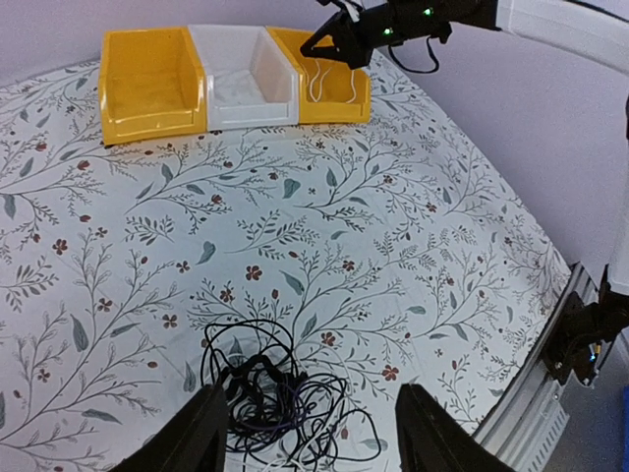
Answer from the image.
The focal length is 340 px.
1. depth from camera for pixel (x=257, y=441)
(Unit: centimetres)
Depth: 23.1 cm.
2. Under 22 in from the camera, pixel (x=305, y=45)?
yes
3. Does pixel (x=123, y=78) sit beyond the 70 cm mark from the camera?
no
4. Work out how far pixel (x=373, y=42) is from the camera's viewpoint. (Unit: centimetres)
38.3 cm.
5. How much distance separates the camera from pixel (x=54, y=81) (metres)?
Maybe 0.363 m.
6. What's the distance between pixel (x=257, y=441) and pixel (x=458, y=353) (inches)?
It comes to 9.6 in.
